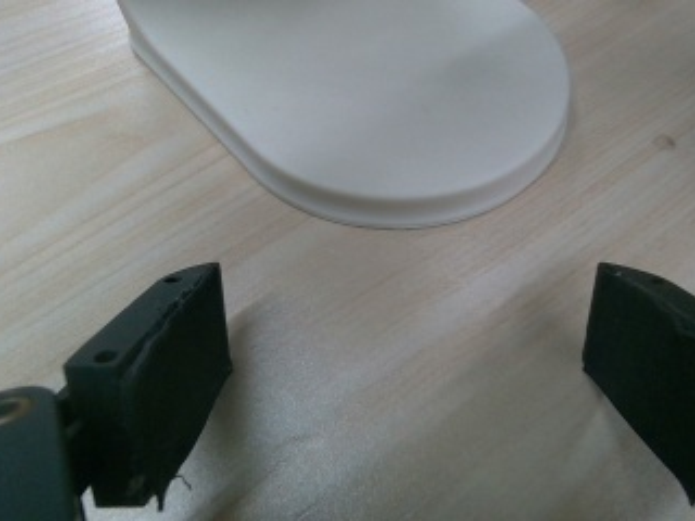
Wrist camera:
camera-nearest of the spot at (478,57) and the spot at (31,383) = spot at (31,383)
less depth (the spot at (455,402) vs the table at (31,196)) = spot at (455,402)
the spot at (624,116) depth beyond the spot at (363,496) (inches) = 1.8
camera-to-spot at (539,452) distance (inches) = 3.9
